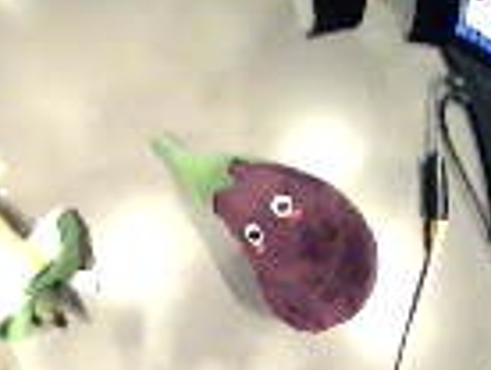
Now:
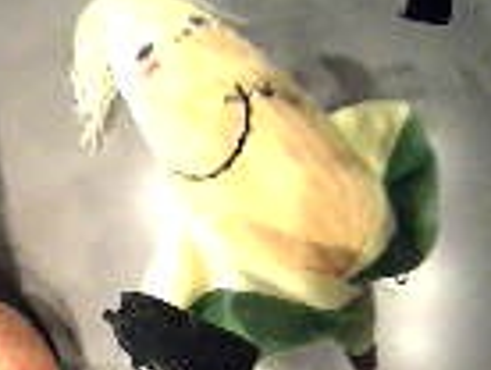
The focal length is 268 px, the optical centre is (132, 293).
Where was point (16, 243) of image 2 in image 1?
out of view
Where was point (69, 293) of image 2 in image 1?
out of view
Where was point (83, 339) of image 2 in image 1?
out of view
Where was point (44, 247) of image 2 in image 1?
out of view
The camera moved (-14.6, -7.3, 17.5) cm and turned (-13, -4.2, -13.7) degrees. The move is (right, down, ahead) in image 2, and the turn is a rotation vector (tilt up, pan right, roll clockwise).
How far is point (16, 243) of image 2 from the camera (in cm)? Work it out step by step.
Same point in image 1: out of view, so can't triangulate
Depth by eye ≈ 20.1 cm
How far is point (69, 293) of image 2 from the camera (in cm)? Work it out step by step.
Same point in image 1: out of view, so can't triangulate
Depth by eye ≈ 18.9 cm
